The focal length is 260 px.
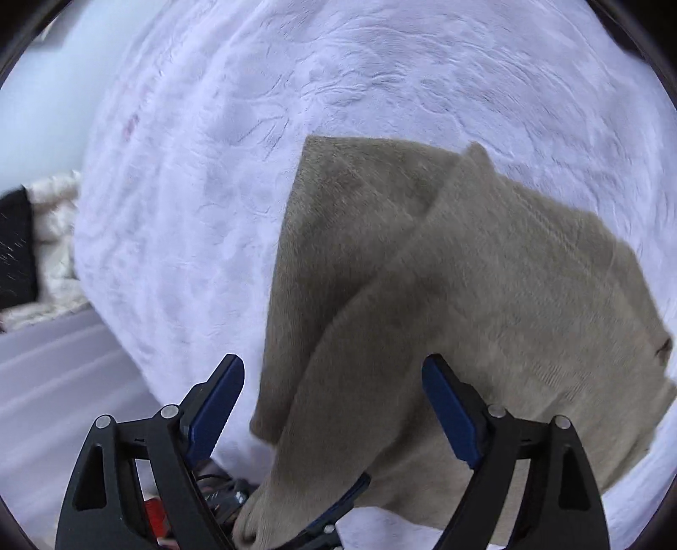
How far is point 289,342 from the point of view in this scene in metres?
0.160

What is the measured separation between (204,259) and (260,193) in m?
0.078

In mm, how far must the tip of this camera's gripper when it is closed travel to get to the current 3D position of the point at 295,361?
42

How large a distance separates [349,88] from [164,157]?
0.596 ft

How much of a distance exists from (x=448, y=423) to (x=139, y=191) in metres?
0.330

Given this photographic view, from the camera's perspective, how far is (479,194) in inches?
4.47

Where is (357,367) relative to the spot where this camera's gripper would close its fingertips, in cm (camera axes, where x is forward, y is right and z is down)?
(1.2, 1.3, 0.8)

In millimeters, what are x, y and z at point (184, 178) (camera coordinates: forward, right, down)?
(183, -128, -94)

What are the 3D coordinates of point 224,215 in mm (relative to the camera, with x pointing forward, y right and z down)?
(176, -80, -53)

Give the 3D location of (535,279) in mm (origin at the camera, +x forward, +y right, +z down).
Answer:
(106, 107, -4)

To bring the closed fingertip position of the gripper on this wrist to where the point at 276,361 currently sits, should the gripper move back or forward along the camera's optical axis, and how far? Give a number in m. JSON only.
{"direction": "forward", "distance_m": 0.036}

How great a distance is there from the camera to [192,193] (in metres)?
0.184

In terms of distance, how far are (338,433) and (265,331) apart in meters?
0.088

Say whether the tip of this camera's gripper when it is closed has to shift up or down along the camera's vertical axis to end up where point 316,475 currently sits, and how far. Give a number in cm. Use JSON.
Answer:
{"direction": "down", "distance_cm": 8.5}

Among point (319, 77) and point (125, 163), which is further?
point (125, 163)

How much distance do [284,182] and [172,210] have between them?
0.410 ft

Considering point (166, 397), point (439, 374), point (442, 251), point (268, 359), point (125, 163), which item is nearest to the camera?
point (439, 374)

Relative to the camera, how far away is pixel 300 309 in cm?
15.5

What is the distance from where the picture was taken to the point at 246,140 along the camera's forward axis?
0.508 ft

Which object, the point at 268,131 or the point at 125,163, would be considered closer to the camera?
the point at 268,131

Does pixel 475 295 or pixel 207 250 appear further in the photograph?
pixel 207 250

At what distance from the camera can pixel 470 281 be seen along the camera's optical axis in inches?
4.69

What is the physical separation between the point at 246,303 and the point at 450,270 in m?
0.139

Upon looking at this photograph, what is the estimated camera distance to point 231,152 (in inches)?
6.36

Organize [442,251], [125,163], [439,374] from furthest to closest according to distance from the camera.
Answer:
[125,163]
[442,251]
[439,374]

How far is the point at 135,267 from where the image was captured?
0.246m

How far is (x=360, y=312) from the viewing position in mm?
140
